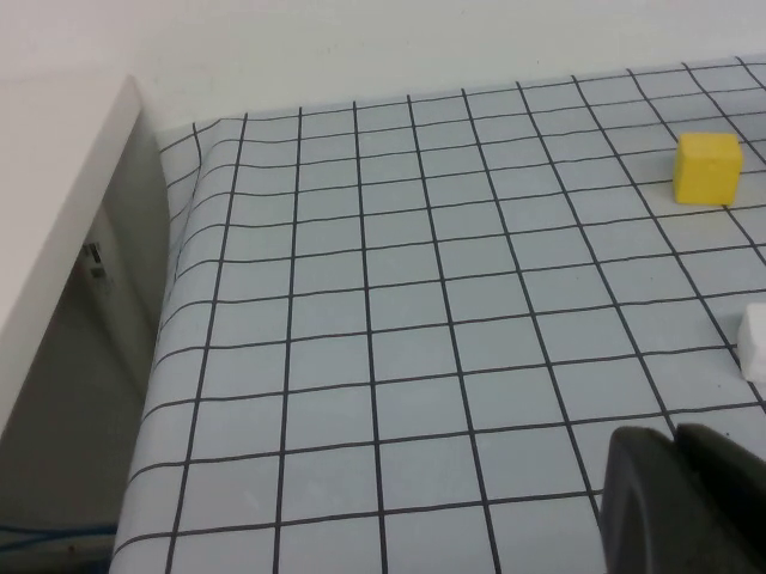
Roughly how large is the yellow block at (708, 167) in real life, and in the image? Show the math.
Real span ≈ 4.9 cm
Opposite edges: (708, 133), (708, 203)
Span in the image = 203 - 133 = 70 px
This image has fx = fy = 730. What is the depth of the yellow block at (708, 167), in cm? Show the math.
Depth = focal length · real span / span in the image = 730 · 4.9 / 70 = 51.1 cm
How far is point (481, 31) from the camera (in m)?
0.650
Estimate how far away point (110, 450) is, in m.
0.885
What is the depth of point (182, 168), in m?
0.669
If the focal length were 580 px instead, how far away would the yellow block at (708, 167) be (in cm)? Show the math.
Depth = focal length · real span / span in the image = 580 · 4.9 / 70 = 40.6 cm
